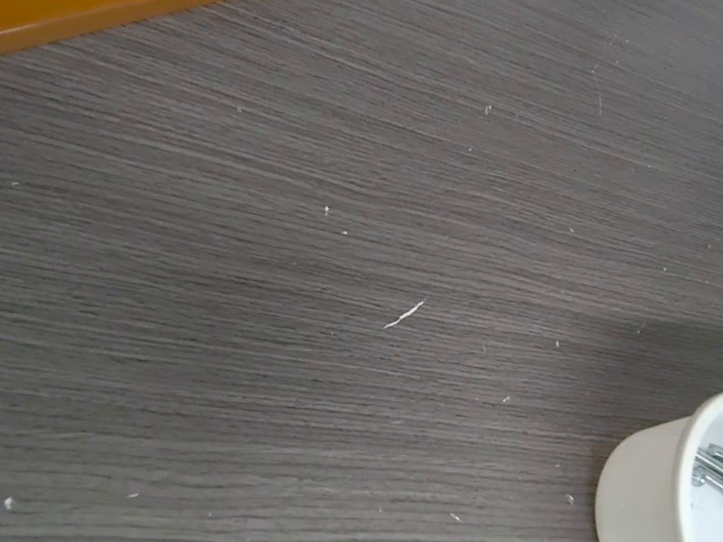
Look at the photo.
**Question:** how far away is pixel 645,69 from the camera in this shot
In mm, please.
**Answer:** Roughly 367 millimeters.

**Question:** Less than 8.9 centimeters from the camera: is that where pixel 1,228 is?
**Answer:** No.

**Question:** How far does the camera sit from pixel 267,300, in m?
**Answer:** Roughly 0.236 meters.

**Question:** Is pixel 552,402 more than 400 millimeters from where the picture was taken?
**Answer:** No.

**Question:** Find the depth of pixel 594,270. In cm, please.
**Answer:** Roughly 29.9 centimeters.

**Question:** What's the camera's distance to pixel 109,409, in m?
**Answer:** Roughly 0.204 meters.

